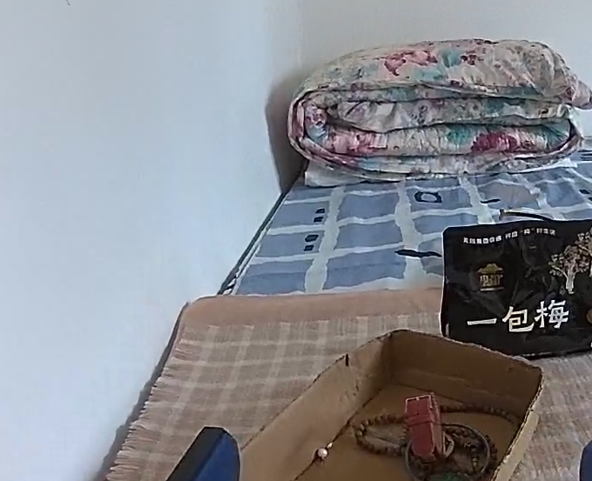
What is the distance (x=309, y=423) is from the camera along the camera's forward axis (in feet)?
1.440

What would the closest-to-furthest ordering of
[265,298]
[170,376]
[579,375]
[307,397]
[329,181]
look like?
[307,397] < [579,375] < [170,376] < [265,298] < [329,181]

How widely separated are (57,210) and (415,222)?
0.696 m

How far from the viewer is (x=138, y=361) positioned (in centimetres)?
59.7

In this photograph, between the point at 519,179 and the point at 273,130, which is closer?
the point at 519,179

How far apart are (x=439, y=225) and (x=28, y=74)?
2.433 ft

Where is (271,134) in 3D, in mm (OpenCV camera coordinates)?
(-66, -262, 1314)

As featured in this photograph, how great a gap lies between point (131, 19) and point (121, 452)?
1.631ft

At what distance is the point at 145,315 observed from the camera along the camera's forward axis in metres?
0.631

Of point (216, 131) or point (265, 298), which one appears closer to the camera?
point (265, 298)

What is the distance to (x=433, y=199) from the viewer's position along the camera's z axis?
1.127m

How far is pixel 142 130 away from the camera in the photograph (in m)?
0.653

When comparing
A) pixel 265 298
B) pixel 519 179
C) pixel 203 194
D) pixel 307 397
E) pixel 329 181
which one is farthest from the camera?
pixel 329 181

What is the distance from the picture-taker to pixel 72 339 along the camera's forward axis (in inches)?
18.78

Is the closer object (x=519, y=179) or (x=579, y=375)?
(x=579, y=375)

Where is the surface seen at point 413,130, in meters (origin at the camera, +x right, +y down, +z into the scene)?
(0.278, -0.272, 1.262)

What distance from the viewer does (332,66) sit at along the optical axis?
4.129 ft

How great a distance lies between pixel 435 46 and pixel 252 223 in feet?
2.158

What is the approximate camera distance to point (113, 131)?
0.582 m

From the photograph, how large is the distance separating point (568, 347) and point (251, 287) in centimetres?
49.7

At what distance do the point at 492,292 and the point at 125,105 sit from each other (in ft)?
1.536

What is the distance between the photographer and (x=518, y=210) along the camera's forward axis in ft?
3.263

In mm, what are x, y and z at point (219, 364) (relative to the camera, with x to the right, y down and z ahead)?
(-93, 144, 620)
